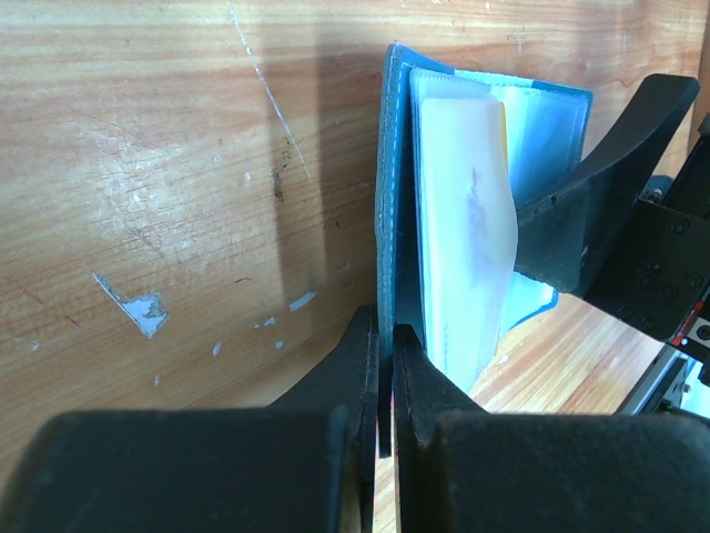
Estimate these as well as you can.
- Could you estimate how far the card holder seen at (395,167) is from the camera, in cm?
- Roughly 10.5cm.
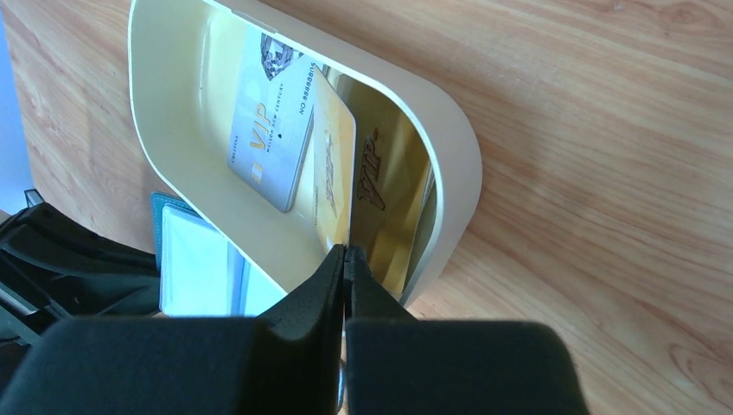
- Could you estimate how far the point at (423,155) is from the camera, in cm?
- Roughly 14.5cm.
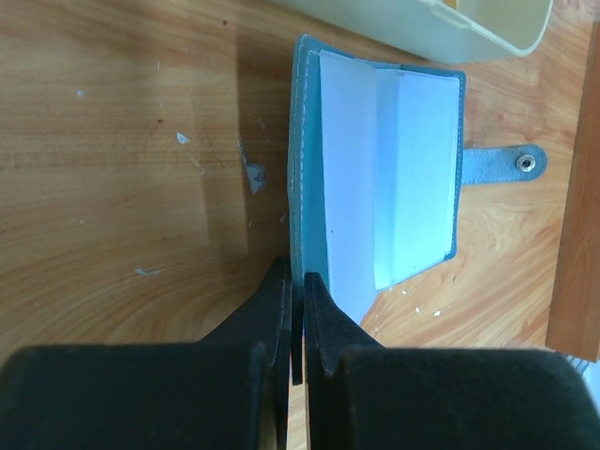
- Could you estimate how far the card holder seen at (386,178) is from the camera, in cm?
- Roughly 16.7cm.
